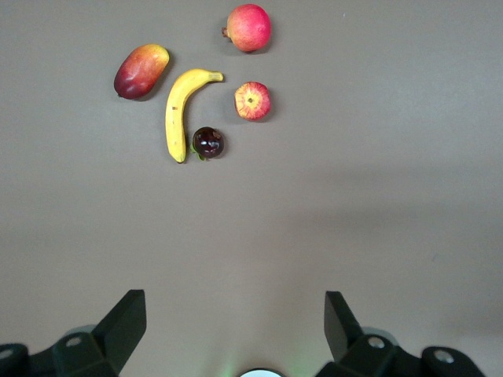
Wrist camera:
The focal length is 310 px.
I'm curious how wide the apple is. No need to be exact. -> 7 cm
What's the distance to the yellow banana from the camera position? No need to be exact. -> 58 cm
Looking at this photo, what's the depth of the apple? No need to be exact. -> 55 cm
